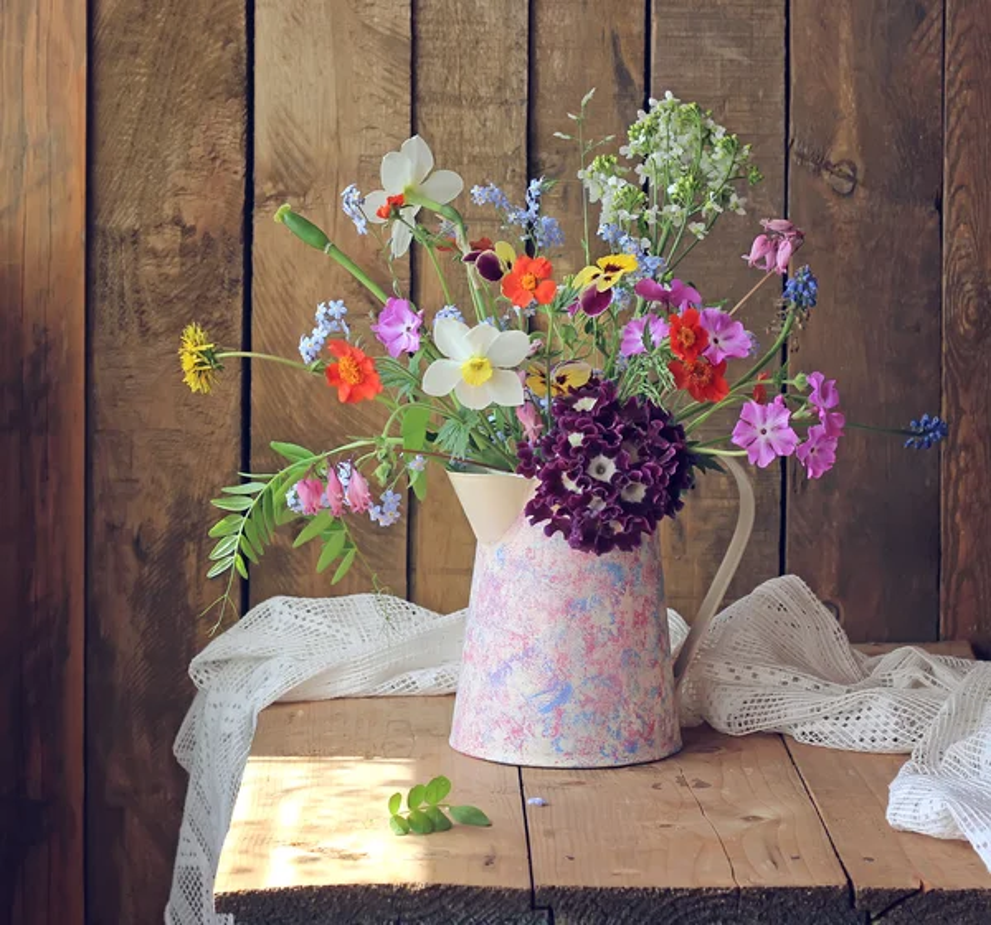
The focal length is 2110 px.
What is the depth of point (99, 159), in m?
1.796
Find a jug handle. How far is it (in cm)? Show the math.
Location: (720, 572)
Endpoints: (676, 689), (742, 466)
Size in pixels = √((742 − 676)² + (689 − 466)²) = 233 px
Physical size ≈ 16.5 cm
Distance from the camera = focal length × physical size ÷ size in pixels = 2110 × 16.5 ÷ 233 = 149.4 cm
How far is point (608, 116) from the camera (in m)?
1.807
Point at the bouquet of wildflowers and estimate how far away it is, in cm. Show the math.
Location: (544, 351)
Endpoints: (213, 502), (815, 278)
Size in pixels = √((815 − 213)² + (502 − 278)²) = 642 px
Physical size ≈ 43.7 cm
Distance from the camera = focal length × physical size ÷ size in pixels = 2110 × 43.7 ÷ 642 = 143.6 cm
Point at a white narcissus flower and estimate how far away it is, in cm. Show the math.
Location: (408, 182)
Endpoints: (392, 253), (428, 147)
Size in pixels = √((428 − 392)² + (253 − 147)²) = 112 px
Physical size ≈ 7.6 cm
Distance from the camera = focal length × physical size ÷ size in pixels = 2110 × 7.6 ÷ 112 = 143.2 cm
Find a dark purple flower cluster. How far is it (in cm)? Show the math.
Location: (606, 469)
Endpoints: (544, 531), (666, 412)
Size in pixels = √((666 − 544)² + (531 − 412)²) = 170 px
Physical size ≈ 11.3 cm
Distance from the camera = focal length × physical size ÷ size in pixels = 2110 × 11.3 ÷ 170 = 140.3 cm
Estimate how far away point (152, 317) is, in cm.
180.1
